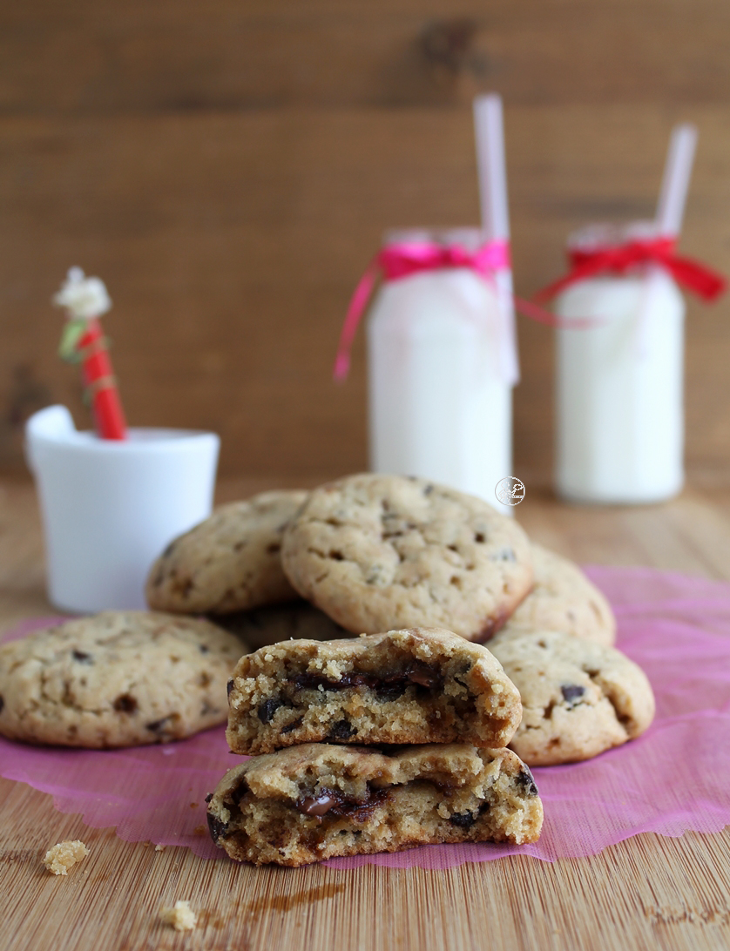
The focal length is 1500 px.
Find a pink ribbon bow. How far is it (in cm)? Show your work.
Location: (415, 264)
Edge pixels: (348, 307), (510, 254)
Size in the image = √((510 - 348)² + (307 - 254)²) = 170 px
Physical size ≈ 6.4 cm
Depth = focal length × physical size / size in the image = 1500 × 6.4 / 170 = 56.5 cm
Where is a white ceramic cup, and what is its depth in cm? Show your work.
Location: (113, 505)
Edge pixels: (52, 602), (163, 429)
Size in the image = √((163 - 52)² + (602 - 429)²) = 206 px
Physical size ≈ 6.8 cm
Depth = focal length × physical size / size in the image = 1500 × 6.8 / 206 = 49.5 cm
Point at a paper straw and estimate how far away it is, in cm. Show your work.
Location: (496, 215)
Edge pixels: (485, 95), (511, 383)
Size in the image = √((511 - 485)² + (383 - 95)²) = 289 px
Physical size ≈ 10.9 cm
Depth = focal length × physical size / size in the image = 1500 × 10.9 / 289 = 56.6 cm
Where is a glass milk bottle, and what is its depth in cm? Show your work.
Location: (440, 374)
Edge pixels: (424, 232), (449, 485)
Size in the image = √((449 - 424)² + (485 - 232)²) = 254 px
Physical size ≈ 9.8 cm
Depth = focal length × physical size / size in the image = 1500 × 9.8 / 254 = 57.9 cm
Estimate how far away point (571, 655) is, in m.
0.410
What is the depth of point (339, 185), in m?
0.667
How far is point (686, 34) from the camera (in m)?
0.653
